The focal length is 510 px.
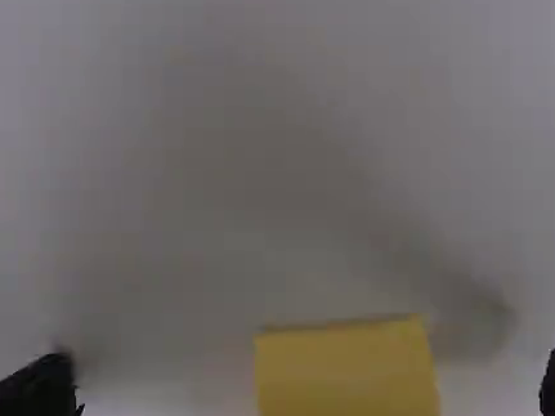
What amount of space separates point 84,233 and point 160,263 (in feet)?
0.043

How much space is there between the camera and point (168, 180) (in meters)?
0.079

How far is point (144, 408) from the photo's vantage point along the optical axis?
10.7cm

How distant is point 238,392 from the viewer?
0.105 meters

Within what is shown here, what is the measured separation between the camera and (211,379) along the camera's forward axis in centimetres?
10.3

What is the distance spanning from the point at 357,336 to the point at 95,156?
57 mm

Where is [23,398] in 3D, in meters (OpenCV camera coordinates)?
(-0.040, 0.030, 0.083)

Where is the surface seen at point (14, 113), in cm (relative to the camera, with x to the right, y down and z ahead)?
(-3.7, -1.3, 7.3)

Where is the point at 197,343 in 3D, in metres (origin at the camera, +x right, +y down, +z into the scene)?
(-0.015, 0.026, 0.098)

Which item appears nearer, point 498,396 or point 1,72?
point 1,72

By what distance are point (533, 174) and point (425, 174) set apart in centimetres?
1.8

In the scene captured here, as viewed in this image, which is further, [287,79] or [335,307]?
[335,307]

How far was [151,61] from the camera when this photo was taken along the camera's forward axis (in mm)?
69

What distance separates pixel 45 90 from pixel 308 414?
0.067 m

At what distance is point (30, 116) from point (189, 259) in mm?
33

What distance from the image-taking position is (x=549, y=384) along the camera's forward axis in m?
0.092

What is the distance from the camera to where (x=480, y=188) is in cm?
8.1

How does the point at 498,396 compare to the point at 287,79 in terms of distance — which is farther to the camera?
the point at 498,396

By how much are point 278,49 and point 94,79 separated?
2.6 cm

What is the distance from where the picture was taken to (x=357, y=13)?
6.6 cm

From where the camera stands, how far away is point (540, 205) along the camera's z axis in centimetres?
8.3
